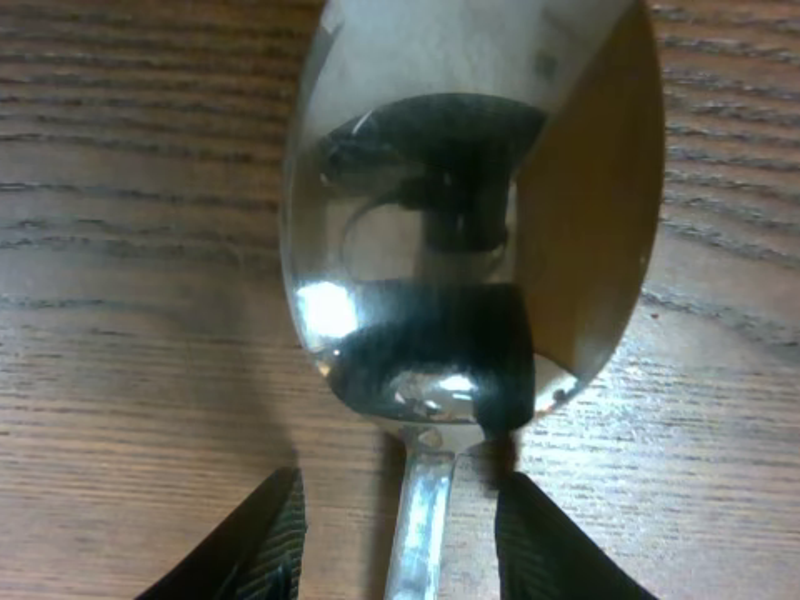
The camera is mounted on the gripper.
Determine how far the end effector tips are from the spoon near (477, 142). Roughly 2.5in.
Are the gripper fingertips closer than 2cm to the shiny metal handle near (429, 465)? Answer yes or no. yes
